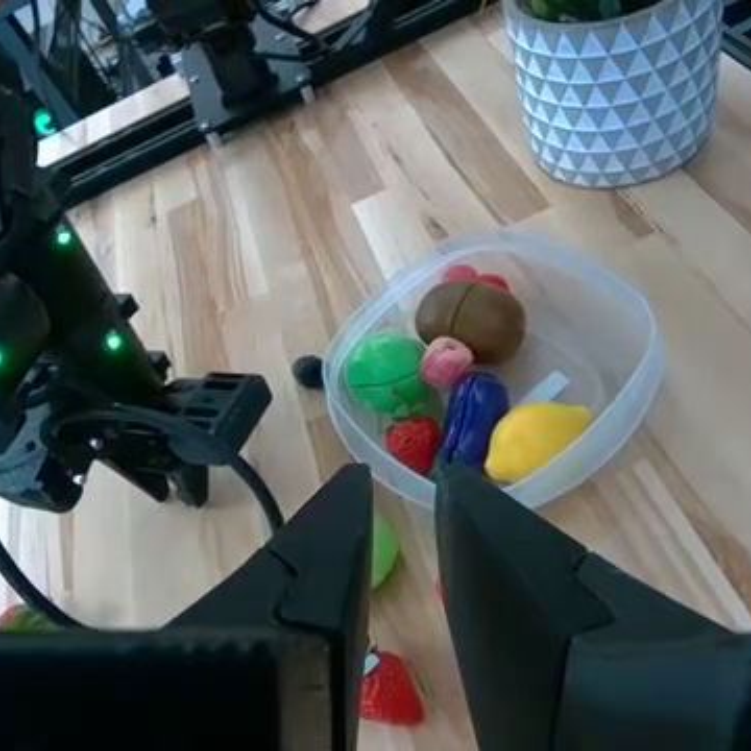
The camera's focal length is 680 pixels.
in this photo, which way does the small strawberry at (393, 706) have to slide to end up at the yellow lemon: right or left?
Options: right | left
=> right
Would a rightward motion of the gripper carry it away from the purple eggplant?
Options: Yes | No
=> No
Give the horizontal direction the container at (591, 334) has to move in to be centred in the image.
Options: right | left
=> left
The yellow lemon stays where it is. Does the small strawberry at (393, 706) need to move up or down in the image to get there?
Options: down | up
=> up
